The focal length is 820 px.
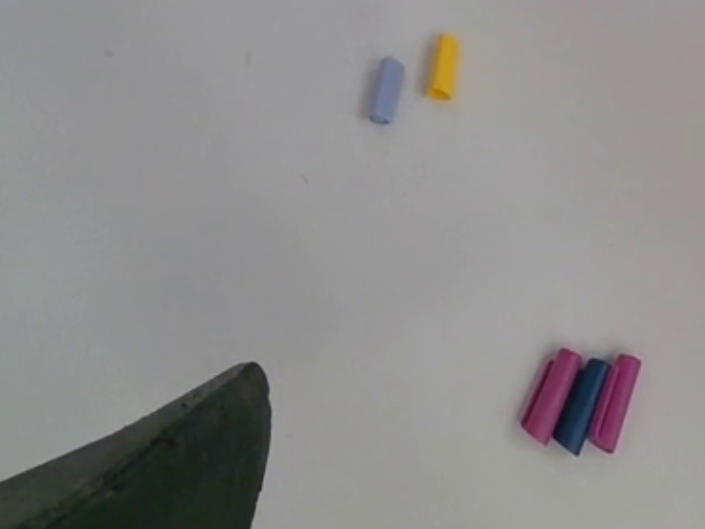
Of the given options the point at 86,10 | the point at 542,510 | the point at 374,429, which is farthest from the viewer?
the point at 86,10

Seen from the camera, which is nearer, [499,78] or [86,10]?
[499,78]

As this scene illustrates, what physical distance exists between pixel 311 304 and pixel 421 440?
8.1cm

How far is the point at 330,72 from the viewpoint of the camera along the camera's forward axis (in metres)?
0.416

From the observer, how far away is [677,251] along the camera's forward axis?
0.351 m

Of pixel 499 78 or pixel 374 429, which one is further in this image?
pixel 499 78

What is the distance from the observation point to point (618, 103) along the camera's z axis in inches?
14.87

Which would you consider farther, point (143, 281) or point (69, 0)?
point (69, 0)

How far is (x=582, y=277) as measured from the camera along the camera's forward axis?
0.358 meters

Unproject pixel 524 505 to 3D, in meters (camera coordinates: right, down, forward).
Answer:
(0.073, 0.102, 0.337)

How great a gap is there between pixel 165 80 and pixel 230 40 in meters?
0.038

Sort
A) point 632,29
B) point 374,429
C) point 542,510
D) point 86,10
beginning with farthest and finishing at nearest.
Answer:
point 86,10 → point 632,29 → point 374,429 → point 542,510

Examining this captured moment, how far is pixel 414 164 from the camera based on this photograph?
393mm

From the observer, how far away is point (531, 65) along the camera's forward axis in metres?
0.394

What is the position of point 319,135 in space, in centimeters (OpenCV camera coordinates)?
(-1.4, -6.2, 40.8)

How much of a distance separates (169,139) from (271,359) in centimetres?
12.4

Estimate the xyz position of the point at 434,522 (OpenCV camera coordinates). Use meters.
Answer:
(0.035, 0.110, 0.344)

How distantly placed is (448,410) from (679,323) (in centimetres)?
11.0

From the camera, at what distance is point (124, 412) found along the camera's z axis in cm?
39.0

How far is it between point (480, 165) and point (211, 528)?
28.5cm

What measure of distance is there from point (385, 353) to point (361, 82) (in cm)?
13.7

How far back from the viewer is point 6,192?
436 mm

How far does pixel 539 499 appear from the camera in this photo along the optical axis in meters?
0.336
